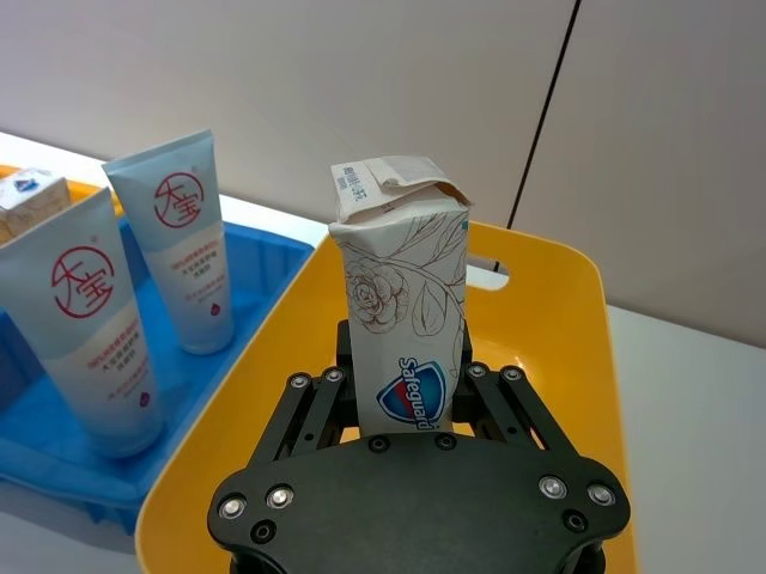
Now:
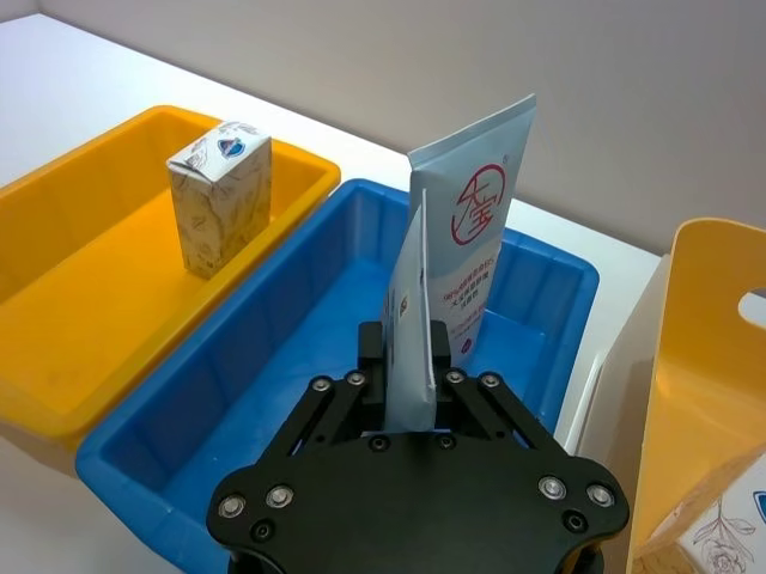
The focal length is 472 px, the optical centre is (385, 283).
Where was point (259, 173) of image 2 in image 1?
[58, 206]
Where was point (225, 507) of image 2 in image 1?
on the gripper
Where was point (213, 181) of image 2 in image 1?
[7, 209]
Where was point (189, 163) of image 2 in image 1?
out of view
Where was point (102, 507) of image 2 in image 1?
out of view
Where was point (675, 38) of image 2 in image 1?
[352, 99]
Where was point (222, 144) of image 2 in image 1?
[17, 183]
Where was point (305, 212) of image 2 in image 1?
hidden
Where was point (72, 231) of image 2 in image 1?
out of view
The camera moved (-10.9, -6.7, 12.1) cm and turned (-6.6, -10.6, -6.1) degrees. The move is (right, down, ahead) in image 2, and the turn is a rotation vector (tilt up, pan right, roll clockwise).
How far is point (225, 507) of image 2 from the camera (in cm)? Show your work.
Same point in image 1: it moves with the camera, so can't triangulate
Estimated depth ≈ 10.8 cm
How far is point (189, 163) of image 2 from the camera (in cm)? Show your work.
Same point in image 1: out of view, so can't triangulate
Estimated depth ≈ 26.1 cm
